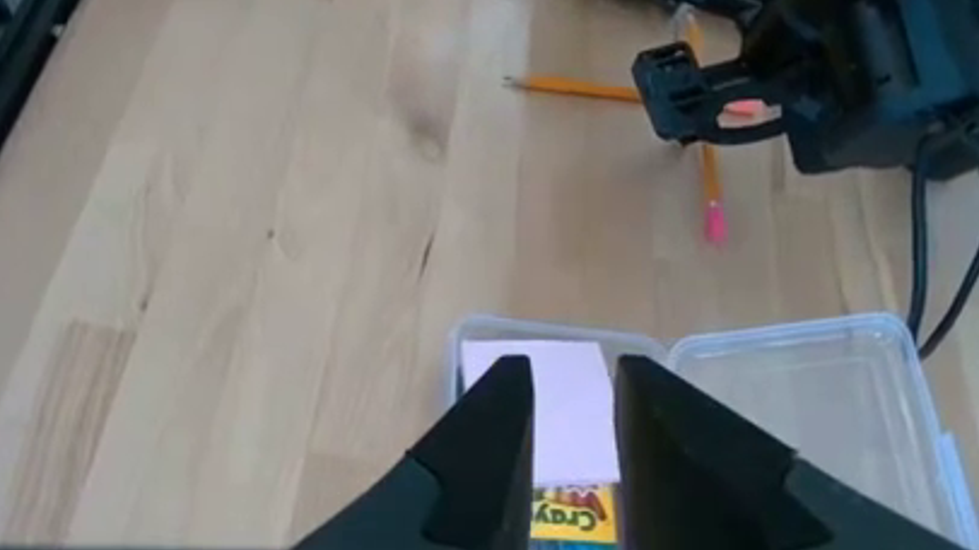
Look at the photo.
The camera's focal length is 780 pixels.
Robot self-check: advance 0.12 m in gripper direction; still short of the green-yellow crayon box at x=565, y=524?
Yes.
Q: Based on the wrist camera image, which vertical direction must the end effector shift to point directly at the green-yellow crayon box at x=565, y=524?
down
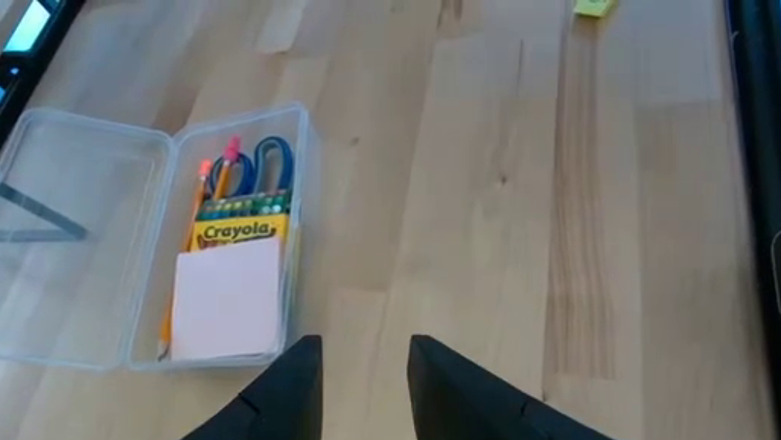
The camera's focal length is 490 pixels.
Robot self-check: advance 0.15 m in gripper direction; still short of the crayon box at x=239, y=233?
Yes.
